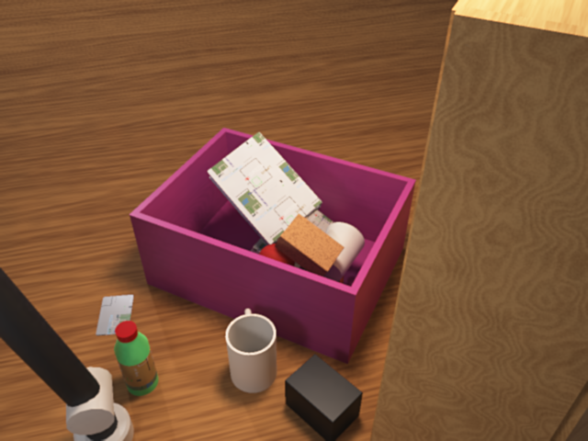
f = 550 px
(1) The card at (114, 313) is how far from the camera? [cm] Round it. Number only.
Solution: 97
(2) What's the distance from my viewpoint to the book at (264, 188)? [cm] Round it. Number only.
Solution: 96
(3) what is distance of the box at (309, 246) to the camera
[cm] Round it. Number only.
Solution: 89
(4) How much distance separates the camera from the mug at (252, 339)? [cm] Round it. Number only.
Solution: 88
